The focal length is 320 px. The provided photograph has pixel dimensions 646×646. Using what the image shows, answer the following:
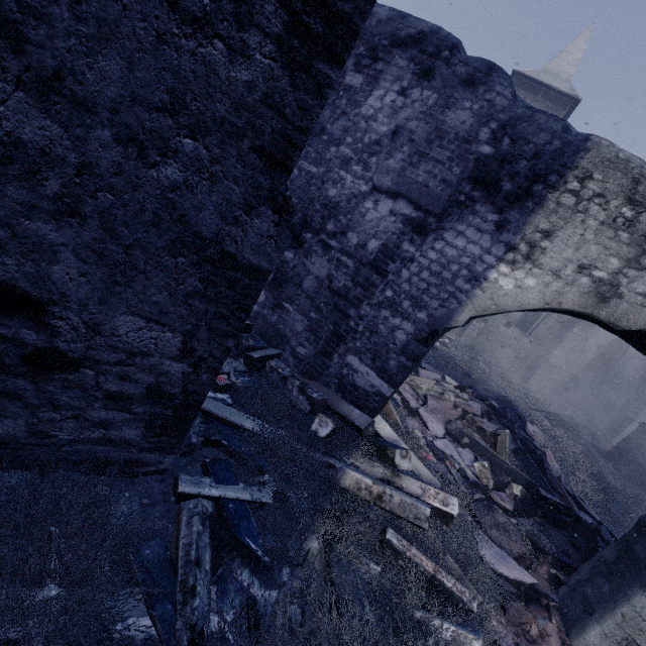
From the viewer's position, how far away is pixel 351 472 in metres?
3.23

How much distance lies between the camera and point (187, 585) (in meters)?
1.87

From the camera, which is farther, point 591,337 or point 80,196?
point 591,337

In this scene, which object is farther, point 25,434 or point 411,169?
point 411,169

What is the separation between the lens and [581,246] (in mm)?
3096

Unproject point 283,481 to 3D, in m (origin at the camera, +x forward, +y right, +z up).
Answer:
(2.91, -0.36, -1.43)

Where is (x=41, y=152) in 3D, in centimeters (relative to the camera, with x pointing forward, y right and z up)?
(130, -113, 68)

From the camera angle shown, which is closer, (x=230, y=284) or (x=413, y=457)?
(x=230, y=284)

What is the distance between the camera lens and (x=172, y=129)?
4.67 ft

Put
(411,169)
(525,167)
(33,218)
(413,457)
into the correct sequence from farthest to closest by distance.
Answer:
(413,457) > (411,169) > (525,167) > (33,218)

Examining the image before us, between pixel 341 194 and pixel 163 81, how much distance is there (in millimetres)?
2933

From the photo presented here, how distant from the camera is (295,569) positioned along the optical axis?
2.31 m

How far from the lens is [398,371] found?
3.89m

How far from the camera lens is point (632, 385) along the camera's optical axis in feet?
57.7

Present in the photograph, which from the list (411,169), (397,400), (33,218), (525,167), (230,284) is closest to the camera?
(33,218)

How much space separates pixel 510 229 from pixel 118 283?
11.5 feet

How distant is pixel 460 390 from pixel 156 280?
7609 millimetres

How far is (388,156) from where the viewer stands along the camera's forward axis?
3.82 meters

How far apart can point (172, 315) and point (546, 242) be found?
347cm

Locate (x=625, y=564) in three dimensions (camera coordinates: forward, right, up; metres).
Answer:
(3.34, 3.13, -2.50)

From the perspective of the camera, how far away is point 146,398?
2.10 metres

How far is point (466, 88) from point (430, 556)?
4816mm

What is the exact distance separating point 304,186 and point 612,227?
3325 millimetres
